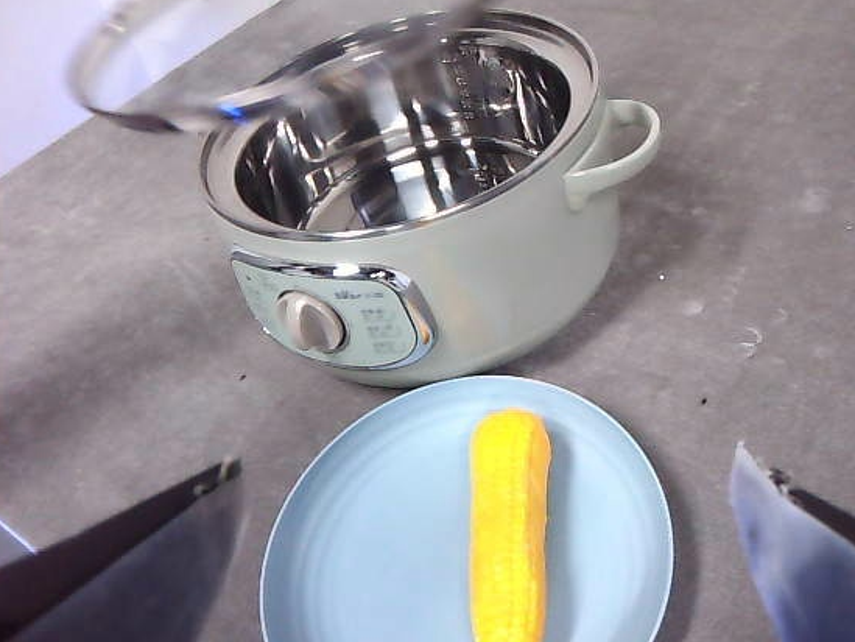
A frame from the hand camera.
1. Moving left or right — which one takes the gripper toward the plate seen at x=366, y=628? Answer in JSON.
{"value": "left"}
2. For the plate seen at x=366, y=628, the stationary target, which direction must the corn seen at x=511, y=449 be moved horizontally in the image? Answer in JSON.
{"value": "left"}
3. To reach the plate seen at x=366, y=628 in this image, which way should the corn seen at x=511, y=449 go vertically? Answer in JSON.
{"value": "down"}
